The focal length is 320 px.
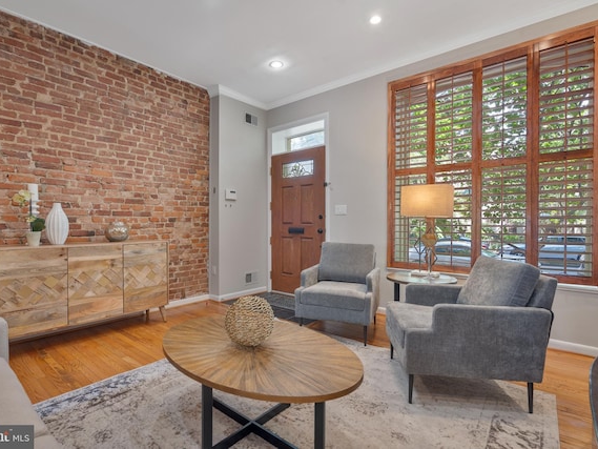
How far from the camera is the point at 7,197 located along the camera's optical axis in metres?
2.71

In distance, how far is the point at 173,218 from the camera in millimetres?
3960

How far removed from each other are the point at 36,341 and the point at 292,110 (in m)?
3.92

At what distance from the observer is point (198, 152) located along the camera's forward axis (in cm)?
425

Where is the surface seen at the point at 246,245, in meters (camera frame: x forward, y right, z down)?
(4.60, -0.76, 0.31)

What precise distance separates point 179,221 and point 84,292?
1446 mm

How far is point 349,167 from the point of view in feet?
13.0

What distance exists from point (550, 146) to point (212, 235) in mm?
3788

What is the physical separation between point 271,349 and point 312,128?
361cm

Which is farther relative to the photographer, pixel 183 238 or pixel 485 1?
pixel 183 238

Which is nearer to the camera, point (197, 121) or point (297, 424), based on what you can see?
point (297, 424)

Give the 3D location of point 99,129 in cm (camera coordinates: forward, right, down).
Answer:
(331, -210, -99)

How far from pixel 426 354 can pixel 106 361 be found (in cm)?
232

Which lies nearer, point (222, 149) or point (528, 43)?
point (528, 43)

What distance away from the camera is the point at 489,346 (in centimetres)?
177

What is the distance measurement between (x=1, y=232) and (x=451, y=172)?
4.18m

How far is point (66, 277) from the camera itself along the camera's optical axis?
105 inches

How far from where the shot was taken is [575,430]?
1.63 metres

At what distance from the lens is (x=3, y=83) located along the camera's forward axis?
8.86 ft

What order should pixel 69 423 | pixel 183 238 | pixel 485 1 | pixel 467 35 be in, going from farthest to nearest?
1. pixel 183 238
2. pixel 467 35
3. pixel 485 1
4. pixel 69 423

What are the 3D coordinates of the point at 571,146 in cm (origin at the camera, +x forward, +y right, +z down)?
(263, 226, -65)

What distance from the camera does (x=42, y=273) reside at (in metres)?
2.54

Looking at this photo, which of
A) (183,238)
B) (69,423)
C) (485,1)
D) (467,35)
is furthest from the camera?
(183,238)
